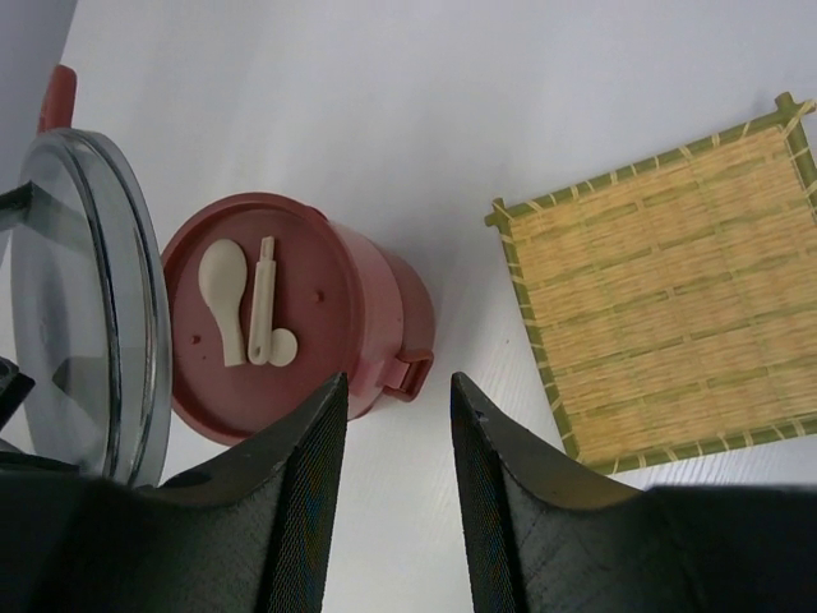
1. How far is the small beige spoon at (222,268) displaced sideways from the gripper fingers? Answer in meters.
0.105 metres left
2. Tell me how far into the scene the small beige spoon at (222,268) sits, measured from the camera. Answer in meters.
0.293 metres
